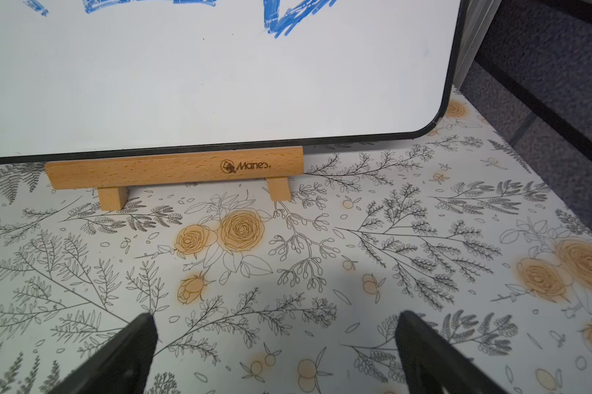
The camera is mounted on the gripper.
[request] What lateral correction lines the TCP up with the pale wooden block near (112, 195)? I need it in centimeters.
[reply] left 14.4 cm
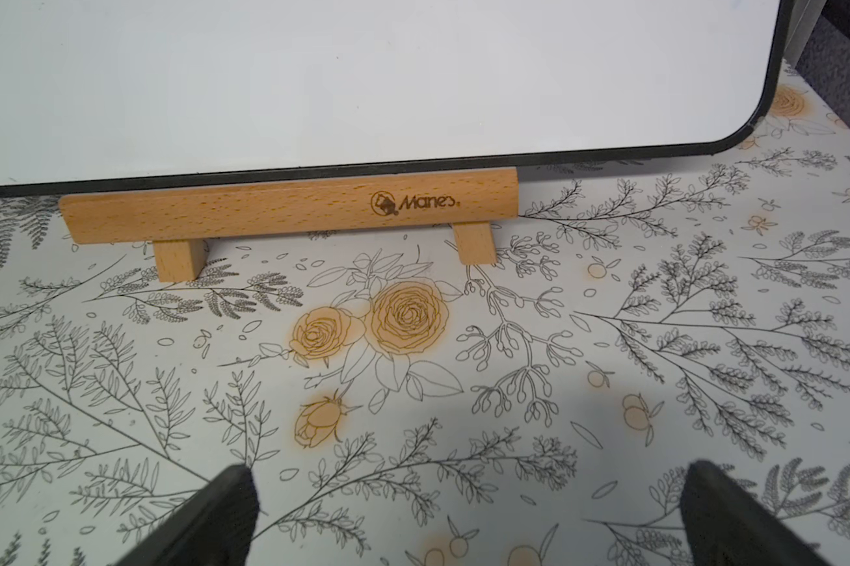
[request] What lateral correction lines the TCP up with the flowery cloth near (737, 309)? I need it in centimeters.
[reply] right 12.4 cm
